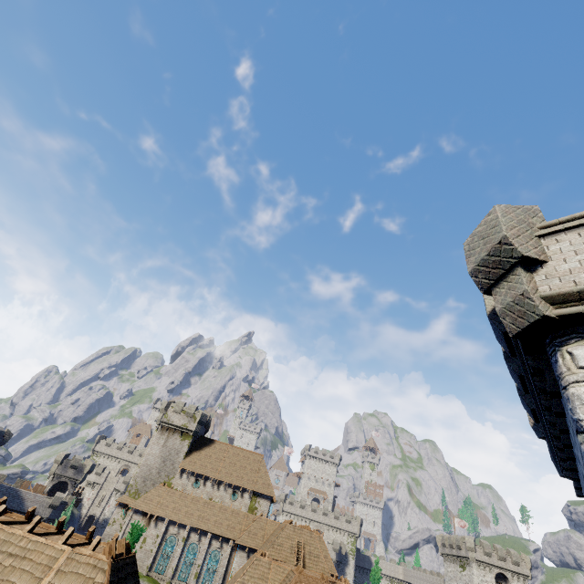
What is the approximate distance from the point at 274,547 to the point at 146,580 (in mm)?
17278

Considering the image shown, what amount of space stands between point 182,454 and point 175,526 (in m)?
9.41

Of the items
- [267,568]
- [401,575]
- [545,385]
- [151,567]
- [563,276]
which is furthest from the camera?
[401,575]

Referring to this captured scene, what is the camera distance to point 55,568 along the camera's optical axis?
9320 millimetres

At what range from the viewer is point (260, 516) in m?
39.5

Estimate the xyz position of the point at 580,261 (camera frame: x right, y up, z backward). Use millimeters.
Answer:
(5660, 599, -5723)

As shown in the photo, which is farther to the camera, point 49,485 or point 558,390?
point 49,485

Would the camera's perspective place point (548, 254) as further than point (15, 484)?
No

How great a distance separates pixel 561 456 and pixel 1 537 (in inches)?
731

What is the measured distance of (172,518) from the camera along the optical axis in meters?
39.0

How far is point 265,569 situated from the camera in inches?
992

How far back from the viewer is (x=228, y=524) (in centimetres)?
4003

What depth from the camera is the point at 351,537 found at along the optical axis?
72.4m

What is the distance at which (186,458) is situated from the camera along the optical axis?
46531 millimetres

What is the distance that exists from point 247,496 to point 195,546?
874cm

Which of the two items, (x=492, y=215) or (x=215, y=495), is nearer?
(x=492, y=215)

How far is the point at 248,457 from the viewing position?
49.5m

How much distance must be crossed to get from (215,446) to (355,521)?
49702mm

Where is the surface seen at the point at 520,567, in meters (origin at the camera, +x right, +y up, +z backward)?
(40.61, -48.88, -51.88)

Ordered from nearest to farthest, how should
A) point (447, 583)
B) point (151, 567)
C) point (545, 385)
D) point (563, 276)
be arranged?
point (563, 276) < point (545, 385) < point (151, 567) < point (447, 583)

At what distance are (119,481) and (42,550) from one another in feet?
248

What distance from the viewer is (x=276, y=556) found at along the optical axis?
29469mm

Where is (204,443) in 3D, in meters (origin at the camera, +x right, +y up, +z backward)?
(-14.92, -25.86, -50.00)
